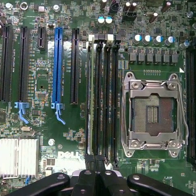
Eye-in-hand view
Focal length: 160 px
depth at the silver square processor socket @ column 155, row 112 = 8.0 inches.
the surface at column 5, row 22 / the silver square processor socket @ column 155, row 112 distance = 8.5 inches.
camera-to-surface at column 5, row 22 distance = 7.6 inches.
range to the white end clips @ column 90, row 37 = 7.2 inches.
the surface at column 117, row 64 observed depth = 7.9 inches.
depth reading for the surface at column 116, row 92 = 7.8 inches.
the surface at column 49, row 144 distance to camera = 7.4 inches.
